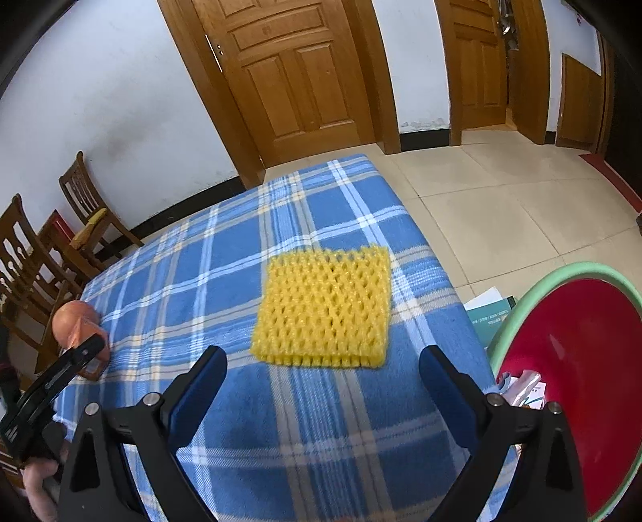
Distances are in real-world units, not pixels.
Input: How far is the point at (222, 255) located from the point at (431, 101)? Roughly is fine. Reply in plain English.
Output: The distance of the point at (222, 255) from the point at (431, 101) is about 147 centimetres.
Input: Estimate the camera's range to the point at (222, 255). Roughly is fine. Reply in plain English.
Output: Measured from the camera, the point at (222, 255) is 22 centimetres away.
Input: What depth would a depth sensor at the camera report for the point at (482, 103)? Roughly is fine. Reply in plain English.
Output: From the lens, the point at (482, 103) is about 121 centimetres away.
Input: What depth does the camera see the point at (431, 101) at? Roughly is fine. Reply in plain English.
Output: The scene depth at the point at (431, 101) is 103 centimetres.
